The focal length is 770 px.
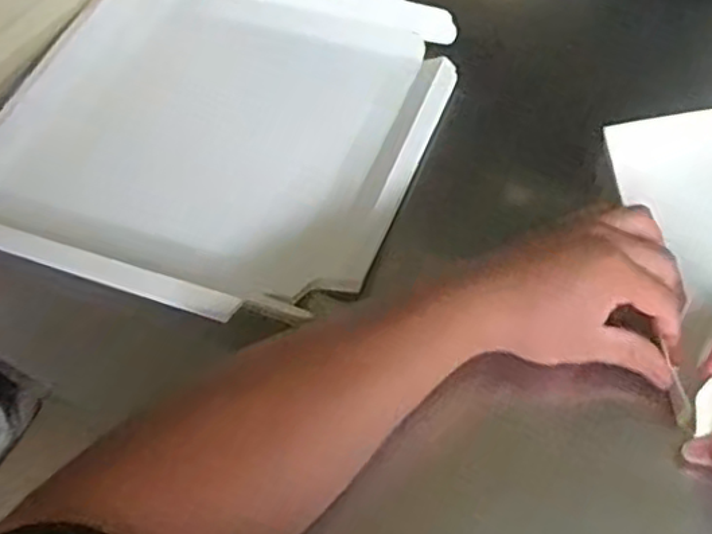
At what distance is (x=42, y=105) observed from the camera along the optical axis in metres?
0.65

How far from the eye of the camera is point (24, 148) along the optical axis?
648 millimetres

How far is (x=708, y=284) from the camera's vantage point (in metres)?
0.51

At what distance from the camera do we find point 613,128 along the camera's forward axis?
54.9 cm

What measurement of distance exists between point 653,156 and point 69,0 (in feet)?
1.60

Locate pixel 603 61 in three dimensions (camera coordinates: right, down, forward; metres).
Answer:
(0.270, -0.224, 0.786)

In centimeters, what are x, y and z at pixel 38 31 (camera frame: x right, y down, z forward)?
(-24.9, -19.3, 64.4)

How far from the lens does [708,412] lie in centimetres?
44.4

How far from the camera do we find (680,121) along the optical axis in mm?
544

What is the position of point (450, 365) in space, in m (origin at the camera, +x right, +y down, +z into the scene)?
(0.061, 0.057, 0.483)

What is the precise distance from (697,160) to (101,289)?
988 millimetres

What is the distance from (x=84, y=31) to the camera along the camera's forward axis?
68.9cm

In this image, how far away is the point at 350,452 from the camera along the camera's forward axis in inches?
19.21

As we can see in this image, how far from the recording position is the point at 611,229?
18.45 inches
